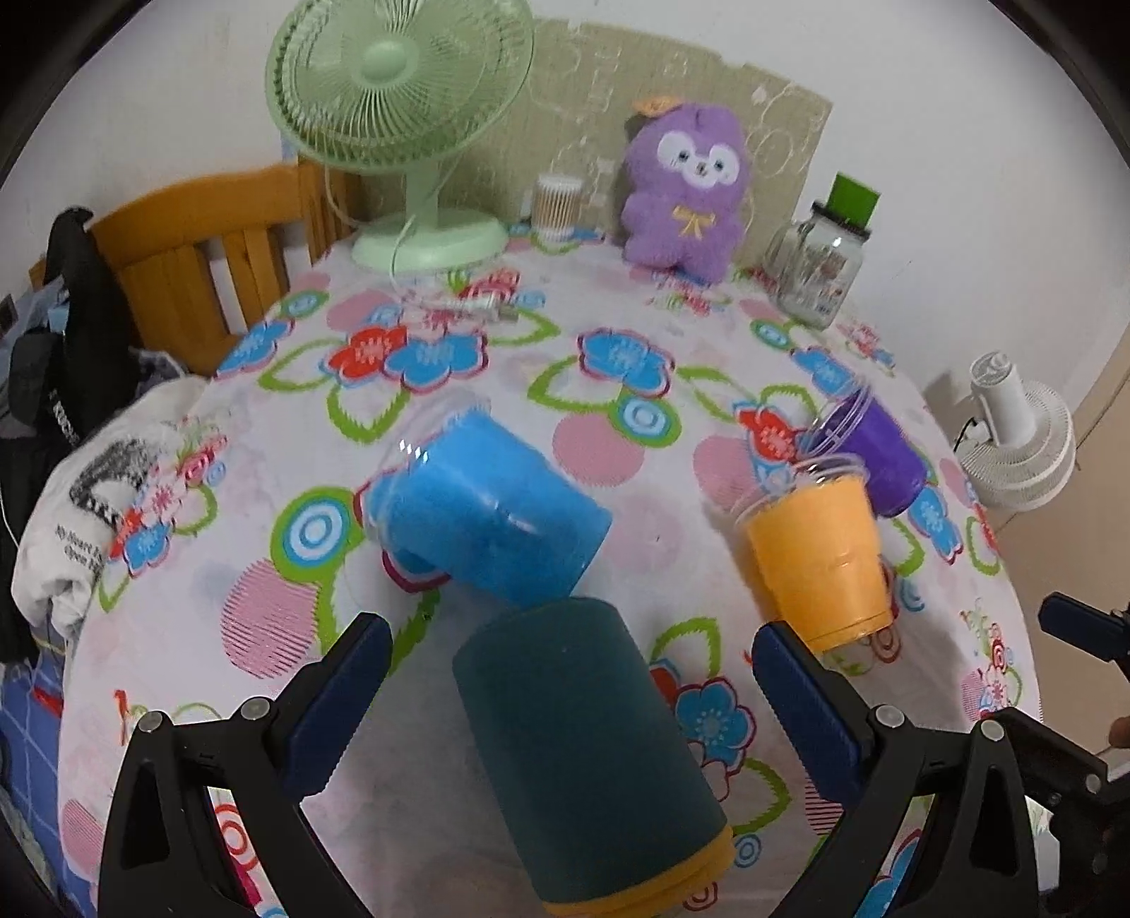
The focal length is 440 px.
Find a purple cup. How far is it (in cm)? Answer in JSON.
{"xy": [876, 444], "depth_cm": 22.0}
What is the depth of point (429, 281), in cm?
35.3
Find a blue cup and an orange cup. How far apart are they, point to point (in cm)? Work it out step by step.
Blue cup: at (488, 509), depth ≈ 14.8 cm
Orange cup: at (819, 557), depth ≈ 16.4 cm
Difference in the image plane ≈ 13.7 cm
Depth difference = 16.4 - 14.8 = 1.6 cm
Total distance = √(difference in the image plane² + depth difference²) = √(13.7² + 1.6²) = 13.8 cm
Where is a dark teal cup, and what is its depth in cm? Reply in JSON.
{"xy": [585, 748], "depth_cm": 10.5}
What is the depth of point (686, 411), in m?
0.285
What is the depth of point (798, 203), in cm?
42.0
